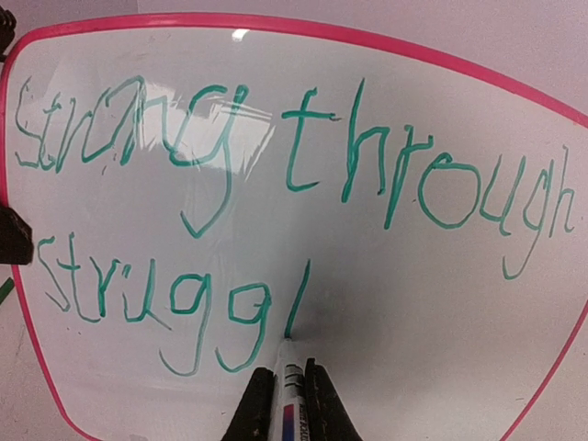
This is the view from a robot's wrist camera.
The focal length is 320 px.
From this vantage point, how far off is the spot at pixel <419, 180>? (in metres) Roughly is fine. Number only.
0.12

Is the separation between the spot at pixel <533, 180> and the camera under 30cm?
Yep.

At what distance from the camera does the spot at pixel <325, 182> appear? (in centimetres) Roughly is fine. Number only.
12

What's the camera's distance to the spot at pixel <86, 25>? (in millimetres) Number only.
99

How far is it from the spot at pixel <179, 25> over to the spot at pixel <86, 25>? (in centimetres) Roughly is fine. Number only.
5

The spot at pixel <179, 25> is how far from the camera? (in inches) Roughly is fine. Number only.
4

